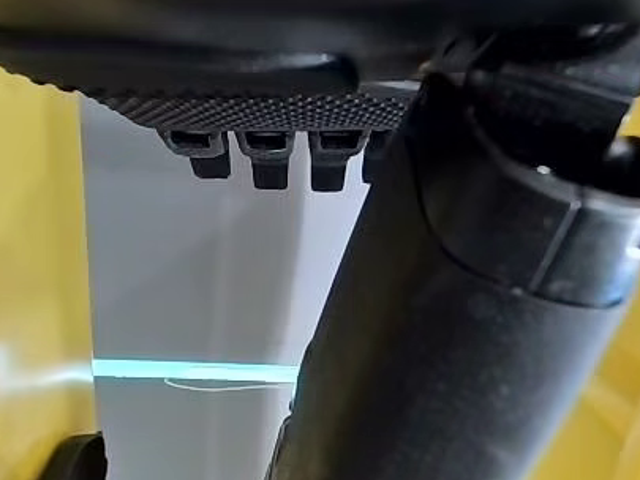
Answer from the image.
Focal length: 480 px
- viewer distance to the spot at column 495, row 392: 63 millimetres
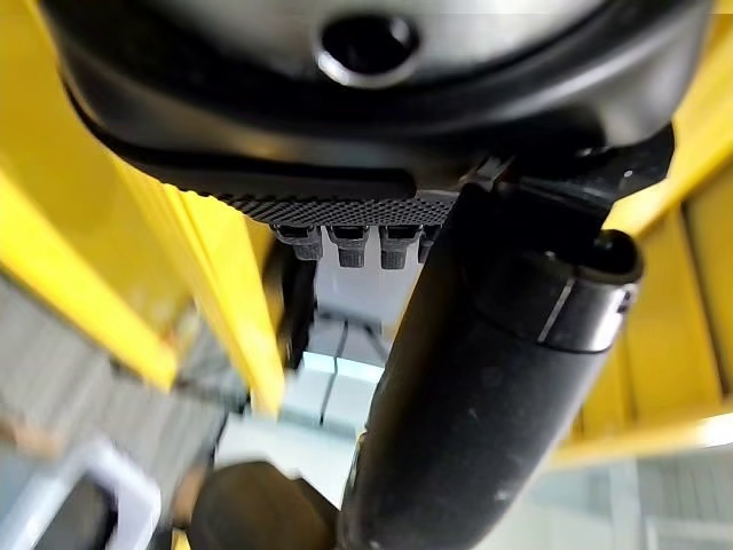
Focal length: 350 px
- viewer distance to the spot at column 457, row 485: 71 millimetres
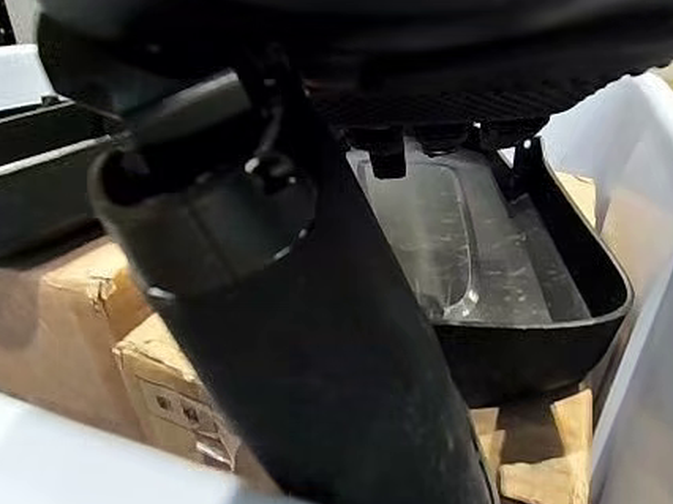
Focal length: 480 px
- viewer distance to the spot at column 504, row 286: 198 millimetres
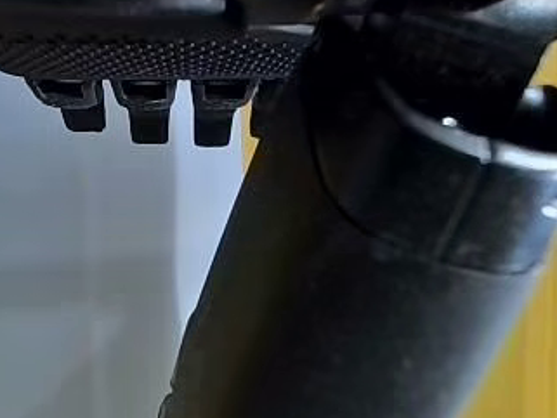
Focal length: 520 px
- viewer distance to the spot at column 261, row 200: 67 millimetres
